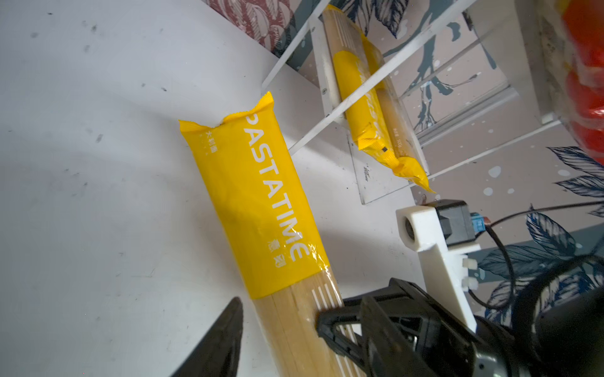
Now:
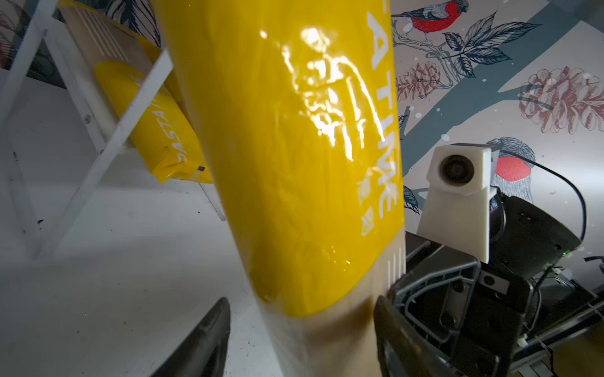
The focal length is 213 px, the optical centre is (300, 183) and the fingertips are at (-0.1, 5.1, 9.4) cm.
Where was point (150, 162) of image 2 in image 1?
[355, 133]
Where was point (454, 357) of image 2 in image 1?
out of view
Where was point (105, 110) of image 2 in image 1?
[333, 87]
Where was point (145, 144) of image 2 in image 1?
[354, 118]
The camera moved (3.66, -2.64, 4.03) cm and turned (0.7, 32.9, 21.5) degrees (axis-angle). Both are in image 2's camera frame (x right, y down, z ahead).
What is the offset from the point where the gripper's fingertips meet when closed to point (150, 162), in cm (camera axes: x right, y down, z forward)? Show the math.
In image 1: (355, 133)
Lens distortion: small
With the camera's turn undone = (355, 133) rotated by (-0.7, -32.9, -21.5) degrees = (209, 140)
Disparity in x = 209 - 150 = 59 px
Pixels from centre = 209 - 300 = -91 px
Depth = (focal length * move right - pixels from centre * move ahead) / disparity = (213 * 3.66 - (-91) * 4.03) / 59 = (779.58 - (-366.73)) / 59 = 1146.31 / 59 = 19.4 cm
Right of the camera = (x - centre x) * depth / focal length = (150 - 300) * 19.4 / 213 = -13.7 cm
Down from the camera = (y - centre y) * depth / focal length = (162 - 183) * 19.4 / 213 = -1.9 cm
Offset = (right, down, depth) - fingertips = (-13.7, -1.9, 19.4) - (-0.1, 5.1, 9.4) = (-13.6, -7.0, 10.0) cm
Would the fingertips close on that exact spot? no
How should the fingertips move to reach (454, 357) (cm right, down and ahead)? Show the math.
In image 1: out of view, so can't triangulate
Depth: about 14.0 cm
Right of the camera: about 10.1 cm
Down from the camera: about 10.7 cm
Offset = (right, down, depth) - fingertips = (10.1, 10.7, 14.0) - (-0.1, 5.1, 9.4) = (10.2, 5.6, 4.6) cm
Would the fingertips close on that exact spot? no
